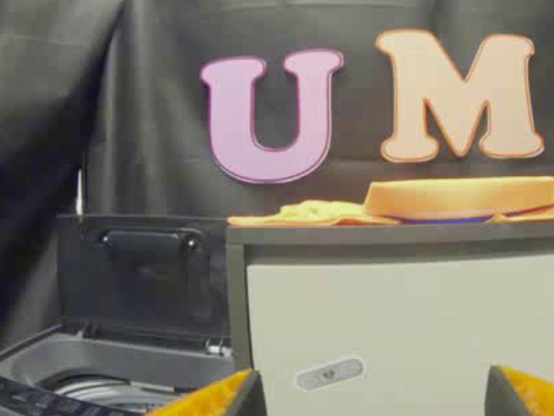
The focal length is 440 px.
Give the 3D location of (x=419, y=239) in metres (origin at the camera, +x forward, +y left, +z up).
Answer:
(0.310, -0.102, -0.027)

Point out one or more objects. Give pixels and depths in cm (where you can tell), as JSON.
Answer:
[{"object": "orange folded garment", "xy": [461, 198], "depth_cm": 31.5}, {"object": "pale cabinet", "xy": [442, 393], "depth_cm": 29.9}, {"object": "grey washing machine", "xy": [80, 393]}]

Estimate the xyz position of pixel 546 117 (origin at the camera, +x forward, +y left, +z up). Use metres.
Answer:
(0.728, -0.514, 0.204)

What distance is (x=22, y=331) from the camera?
70.2 cm

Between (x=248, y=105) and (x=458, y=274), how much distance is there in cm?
66.4

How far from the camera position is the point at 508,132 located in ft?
2.434

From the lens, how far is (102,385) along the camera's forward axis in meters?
0.590

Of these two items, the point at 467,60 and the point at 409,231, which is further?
the point at 467,60

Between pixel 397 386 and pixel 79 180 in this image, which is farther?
pixel 79 180

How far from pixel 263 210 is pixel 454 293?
594 millimetres

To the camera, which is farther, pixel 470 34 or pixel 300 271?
pixel 470 34

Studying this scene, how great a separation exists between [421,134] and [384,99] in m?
0.107

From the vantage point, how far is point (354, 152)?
32.45 inches

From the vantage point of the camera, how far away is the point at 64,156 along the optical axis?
81.6 cm

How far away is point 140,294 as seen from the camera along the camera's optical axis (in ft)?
2.063

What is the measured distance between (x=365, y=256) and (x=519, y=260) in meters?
0.119

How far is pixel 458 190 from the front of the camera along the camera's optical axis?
12.49 inches

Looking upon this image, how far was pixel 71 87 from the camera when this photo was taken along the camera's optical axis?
2.575ft
